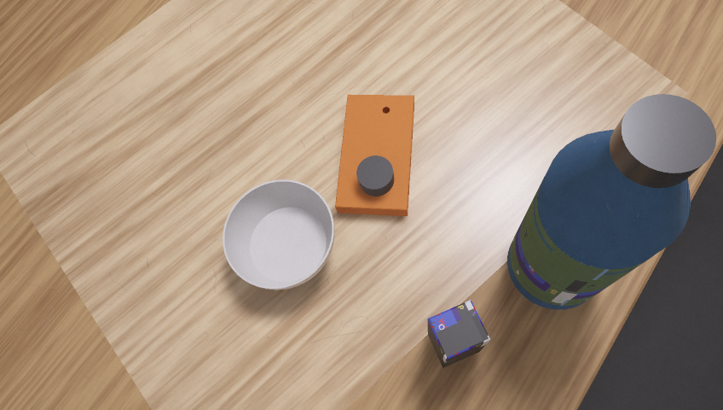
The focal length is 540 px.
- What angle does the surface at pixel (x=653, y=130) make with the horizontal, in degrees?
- about 0 deg
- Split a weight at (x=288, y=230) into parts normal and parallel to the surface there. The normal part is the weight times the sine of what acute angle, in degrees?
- about 90 deg
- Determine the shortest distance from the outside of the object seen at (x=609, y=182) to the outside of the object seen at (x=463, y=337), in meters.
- about 0.04 m
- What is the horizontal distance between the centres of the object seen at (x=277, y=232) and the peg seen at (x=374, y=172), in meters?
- about 0.07 m
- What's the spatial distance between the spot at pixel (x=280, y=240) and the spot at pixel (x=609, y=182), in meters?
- about 0.23 m
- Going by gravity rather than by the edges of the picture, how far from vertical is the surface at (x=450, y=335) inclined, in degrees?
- about 90 deg
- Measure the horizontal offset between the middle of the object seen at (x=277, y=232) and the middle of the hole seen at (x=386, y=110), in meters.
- about 0.12 m
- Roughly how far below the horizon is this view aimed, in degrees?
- about 68 deg
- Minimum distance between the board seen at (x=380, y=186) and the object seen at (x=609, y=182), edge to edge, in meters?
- about 0.07 m
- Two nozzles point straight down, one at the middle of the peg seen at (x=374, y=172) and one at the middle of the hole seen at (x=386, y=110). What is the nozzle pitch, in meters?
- about 0.05 m
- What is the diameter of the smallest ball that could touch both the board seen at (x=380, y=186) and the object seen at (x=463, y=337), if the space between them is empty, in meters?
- about 0.08 m
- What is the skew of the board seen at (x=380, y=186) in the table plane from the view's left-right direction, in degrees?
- about 85 deg
